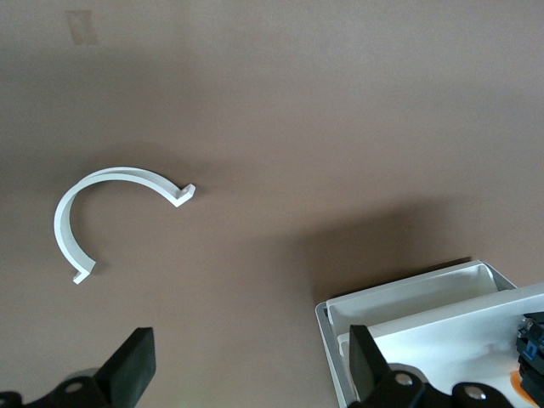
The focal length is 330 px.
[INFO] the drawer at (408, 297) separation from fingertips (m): 0.41
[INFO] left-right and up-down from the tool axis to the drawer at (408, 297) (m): right 0.22, then down 0.11
